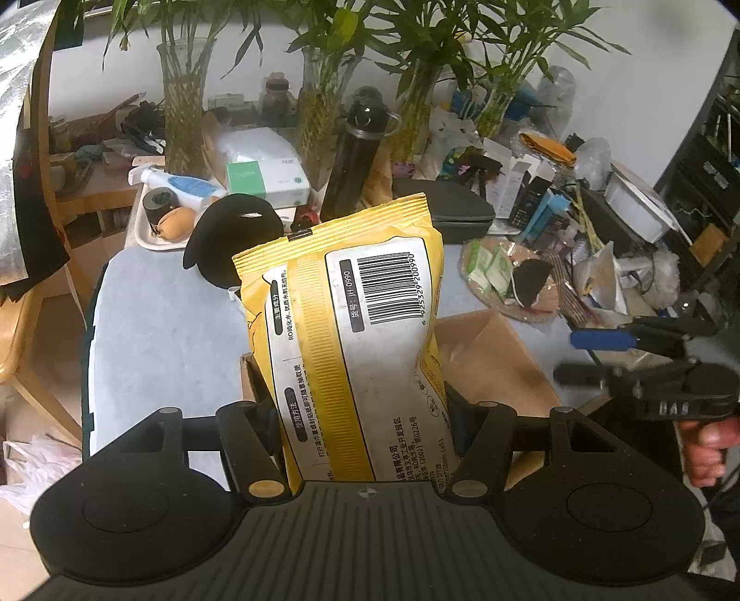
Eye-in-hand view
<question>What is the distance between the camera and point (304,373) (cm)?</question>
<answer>10.7 cm</answer>
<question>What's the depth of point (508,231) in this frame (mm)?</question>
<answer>788 mm</answer>
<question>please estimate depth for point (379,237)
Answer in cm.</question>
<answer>11.2 cm</answer>
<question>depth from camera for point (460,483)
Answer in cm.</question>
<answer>6.0 cm</answer>
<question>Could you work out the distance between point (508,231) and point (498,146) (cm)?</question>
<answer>21.3 cm</answer>
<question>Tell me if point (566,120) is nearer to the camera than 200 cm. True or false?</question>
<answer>true</answer>
